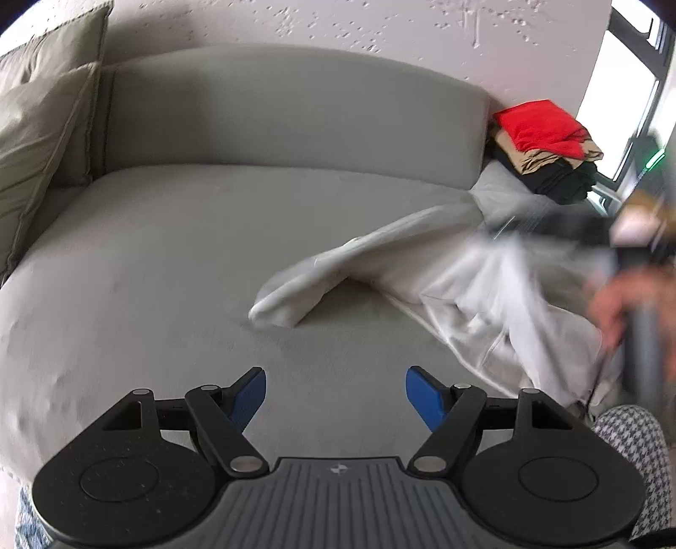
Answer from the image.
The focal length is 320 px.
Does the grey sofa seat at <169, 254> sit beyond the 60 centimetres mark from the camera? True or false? False
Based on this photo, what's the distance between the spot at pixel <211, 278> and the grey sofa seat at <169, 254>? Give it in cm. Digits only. 8.1
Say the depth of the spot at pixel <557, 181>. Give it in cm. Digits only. 48.6
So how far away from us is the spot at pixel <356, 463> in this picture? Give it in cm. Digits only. 6.1
